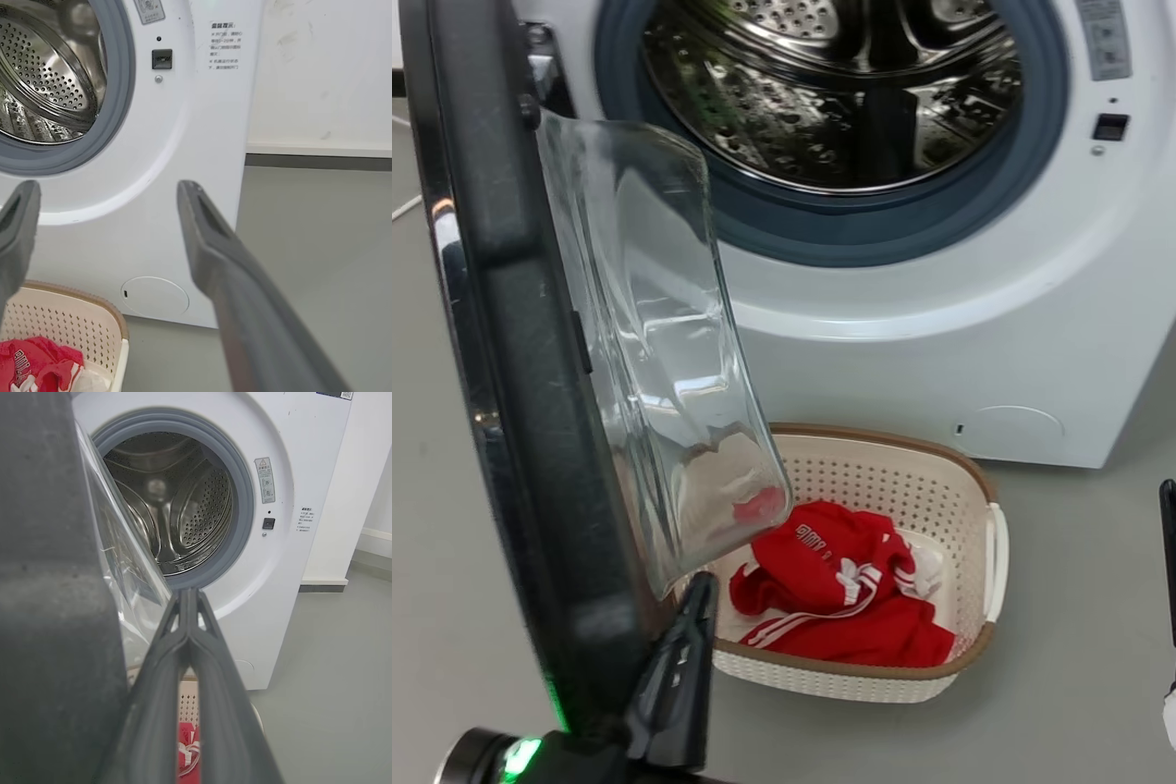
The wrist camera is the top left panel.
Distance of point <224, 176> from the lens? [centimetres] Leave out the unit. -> 45.5
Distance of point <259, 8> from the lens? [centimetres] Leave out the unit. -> 34.5
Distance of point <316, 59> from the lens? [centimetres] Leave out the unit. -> 95.9
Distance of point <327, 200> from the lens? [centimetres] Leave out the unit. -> 102.3
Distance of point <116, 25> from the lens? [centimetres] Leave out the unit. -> 36.5
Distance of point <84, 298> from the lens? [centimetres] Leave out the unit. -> 52.6
